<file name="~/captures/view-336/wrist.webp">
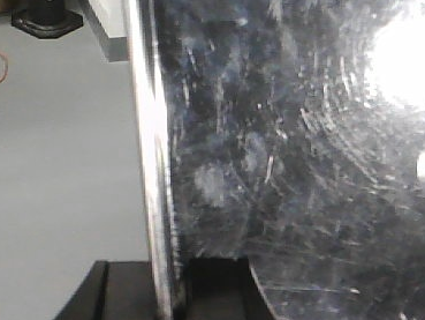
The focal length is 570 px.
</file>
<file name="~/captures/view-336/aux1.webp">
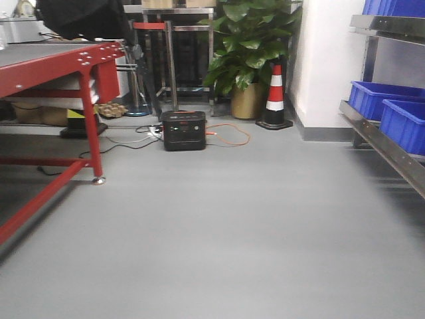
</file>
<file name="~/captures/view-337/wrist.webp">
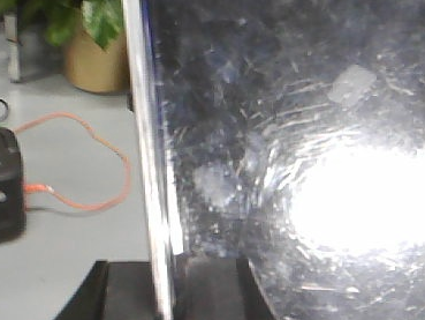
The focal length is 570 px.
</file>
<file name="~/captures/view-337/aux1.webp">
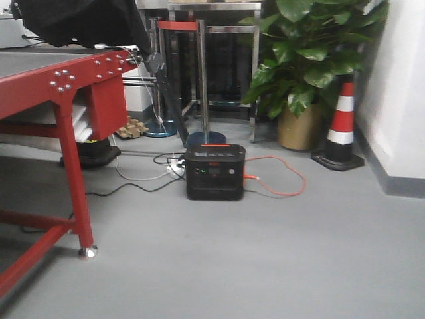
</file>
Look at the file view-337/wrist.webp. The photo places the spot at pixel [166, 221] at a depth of 0.12 meters.
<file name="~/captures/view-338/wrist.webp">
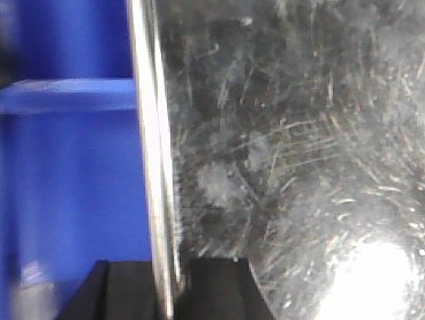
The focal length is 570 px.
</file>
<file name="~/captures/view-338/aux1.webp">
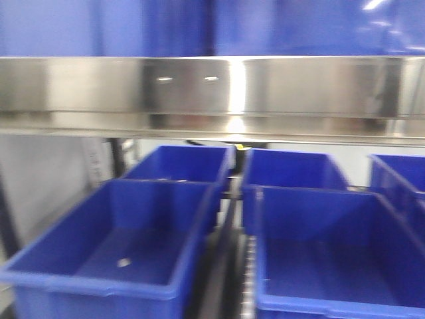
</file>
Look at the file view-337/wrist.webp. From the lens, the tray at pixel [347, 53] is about 0.17 meters away.
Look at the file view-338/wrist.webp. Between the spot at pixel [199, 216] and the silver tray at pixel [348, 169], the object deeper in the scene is the silver tray at pixel [348, 169].
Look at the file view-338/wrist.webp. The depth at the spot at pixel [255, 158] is 0.17 meters.
